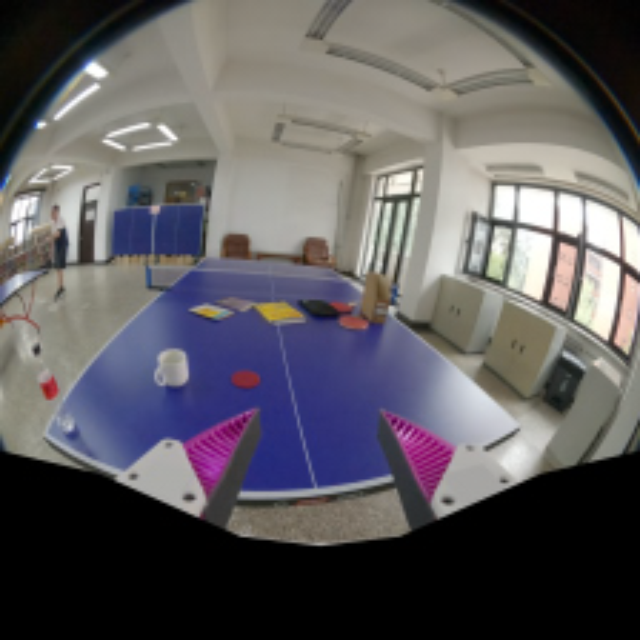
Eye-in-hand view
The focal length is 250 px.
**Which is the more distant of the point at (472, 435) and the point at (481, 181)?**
The point at (481, 181) is further.

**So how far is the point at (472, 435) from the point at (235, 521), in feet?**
Somewhere around 3.6 ft.

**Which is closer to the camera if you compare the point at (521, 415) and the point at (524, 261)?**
The point at (521, 415) is nearer the lens.

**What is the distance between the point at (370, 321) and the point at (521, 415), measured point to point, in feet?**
Around 6.9 ft.

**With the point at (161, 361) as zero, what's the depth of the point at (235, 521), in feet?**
The point at (235, 521) sits 0.7 ft further back.

